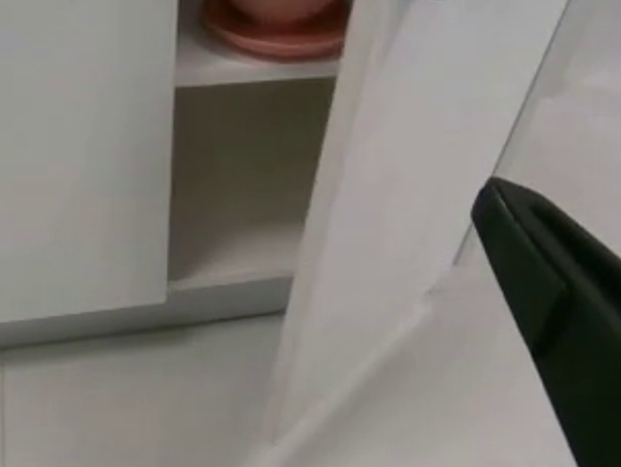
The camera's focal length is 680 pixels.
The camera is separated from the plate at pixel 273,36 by 70.3 centimeters.
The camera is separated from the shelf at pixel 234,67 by 67.5 centimeters.
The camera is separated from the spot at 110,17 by 57.5 centimeters.
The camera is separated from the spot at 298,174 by 101.7 centimeters.
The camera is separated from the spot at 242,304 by 94.3 centimeters.
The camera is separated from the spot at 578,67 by 177.4 centimeters.
